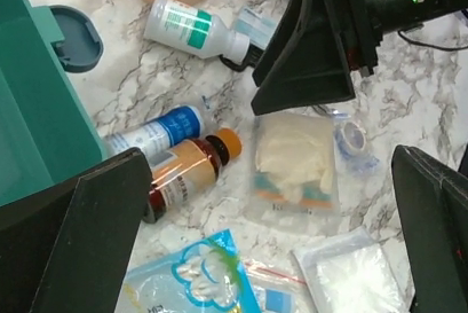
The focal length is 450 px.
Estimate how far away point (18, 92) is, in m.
0.335
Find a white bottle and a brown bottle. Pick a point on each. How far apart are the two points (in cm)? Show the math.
White bottle: at (176, 25), depth ≈ 41.9 cm
Brown bottle: at (193, 163), depth ≈ 34.9 cm
Difference in the image plane ≈ 12.3 cm
Depth difference = 41.9 − 34.9 = 7.0 cm
Straight-line distance = √(difference in the image plane² + depth difference²) = √(12.3² + 7.0²) = 14.2 cm
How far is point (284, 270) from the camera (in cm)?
38.5
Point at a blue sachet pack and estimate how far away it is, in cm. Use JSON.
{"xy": [187, 306], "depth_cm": 31.2}
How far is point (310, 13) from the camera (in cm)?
30.9
